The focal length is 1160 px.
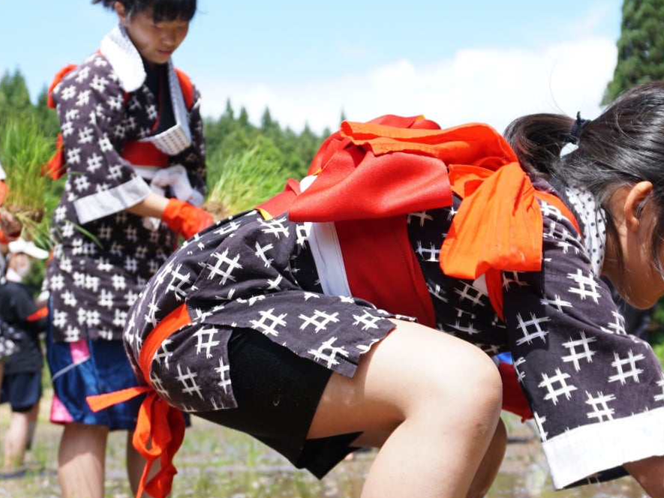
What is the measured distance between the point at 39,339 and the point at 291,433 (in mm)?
6564

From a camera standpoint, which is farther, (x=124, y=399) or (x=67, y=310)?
(x=67, y=310)

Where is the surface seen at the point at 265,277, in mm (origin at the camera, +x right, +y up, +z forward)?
(-118, -50, 2084)

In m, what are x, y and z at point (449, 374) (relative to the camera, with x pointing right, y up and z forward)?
(0.19, -0.20, 1.86)

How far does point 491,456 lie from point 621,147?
0.72m

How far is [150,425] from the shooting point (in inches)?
88.1

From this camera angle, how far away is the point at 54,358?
148 inches

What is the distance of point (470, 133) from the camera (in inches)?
81.3

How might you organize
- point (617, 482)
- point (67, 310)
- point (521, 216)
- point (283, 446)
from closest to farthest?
point (521, 216)
point (283, 446)
point (67, 310)
point (617, 482)

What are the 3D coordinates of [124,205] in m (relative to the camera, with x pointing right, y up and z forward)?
(-0.66, 0.14, 3.69)

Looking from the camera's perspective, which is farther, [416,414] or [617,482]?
[617,482]

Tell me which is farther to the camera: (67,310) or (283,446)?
(67,310)

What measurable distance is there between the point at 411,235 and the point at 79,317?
6.23ft

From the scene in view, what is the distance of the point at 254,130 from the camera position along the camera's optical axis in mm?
4621

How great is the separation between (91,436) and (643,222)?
2145 millimetres

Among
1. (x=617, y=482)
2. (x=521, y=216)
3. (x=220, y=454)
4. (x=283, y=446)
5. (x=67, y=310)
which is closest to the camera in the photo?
(x=521, y=216)

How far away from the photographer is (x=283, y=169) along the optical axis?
14.9ft

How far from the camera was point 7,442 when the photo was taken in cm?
769

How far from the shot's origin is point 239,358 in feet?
6.66

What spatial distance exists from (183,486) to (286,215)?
3590mm

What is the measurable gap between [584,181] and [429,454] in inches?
23.8

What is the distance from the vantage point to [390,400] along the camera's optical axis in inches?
75.5

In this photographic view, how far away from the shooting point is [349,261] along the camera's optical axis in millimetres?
2087
